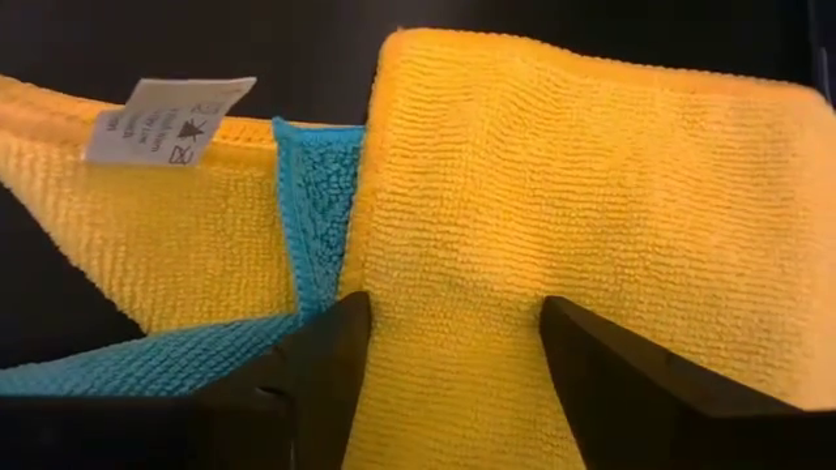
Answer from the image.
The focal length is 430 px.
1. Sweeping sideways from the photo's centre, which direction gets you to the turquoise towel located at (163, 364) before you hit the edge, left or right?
Left
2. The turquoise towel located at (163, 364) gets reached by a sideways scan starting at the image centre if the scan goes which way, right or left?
Left
